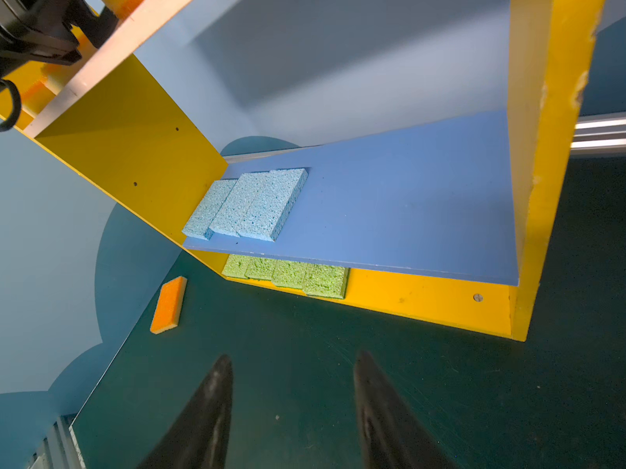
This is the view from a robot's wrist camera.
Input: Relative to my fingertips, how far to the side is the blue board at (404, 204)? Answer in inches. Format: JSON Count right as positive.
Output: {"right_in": 5.3}
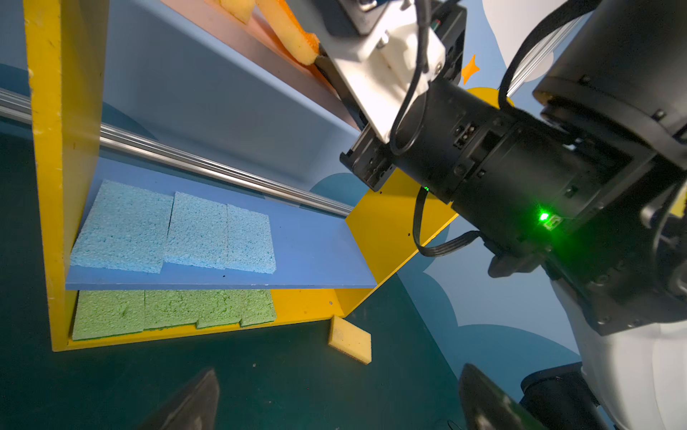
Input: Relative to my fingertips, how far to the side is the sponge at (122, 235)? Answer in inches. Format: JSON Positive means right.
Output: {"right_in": -9.6}
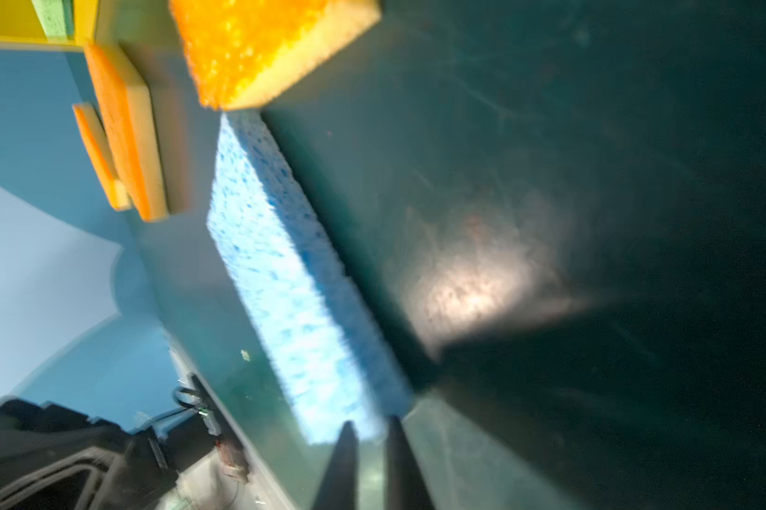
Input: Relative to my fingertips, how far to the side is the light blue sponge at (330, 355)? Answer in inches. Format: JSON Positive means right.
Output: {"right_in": -0.4}
